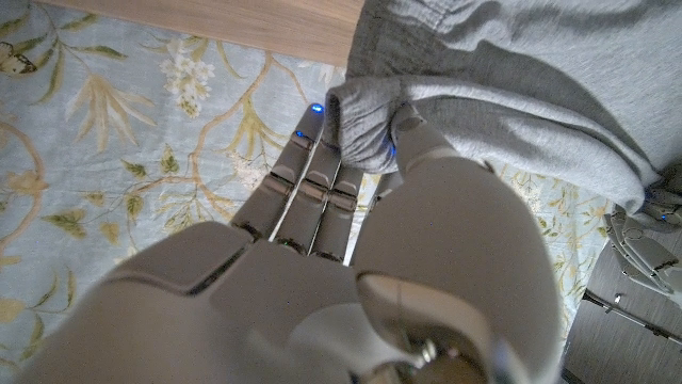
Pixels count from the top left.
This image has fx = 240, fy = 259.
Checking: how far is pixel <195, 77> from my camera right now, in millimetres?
377 millimetres
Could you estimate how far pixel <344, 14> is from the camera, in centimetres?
25.0 centimetres
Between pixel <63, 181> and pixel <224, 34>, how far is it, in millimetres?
321 millimetres
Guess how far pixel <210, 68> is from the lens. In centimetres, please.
38.0 centimetres
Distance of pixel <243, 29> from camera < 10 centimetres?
nope
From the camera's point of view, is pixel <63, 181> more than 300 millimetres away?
yep
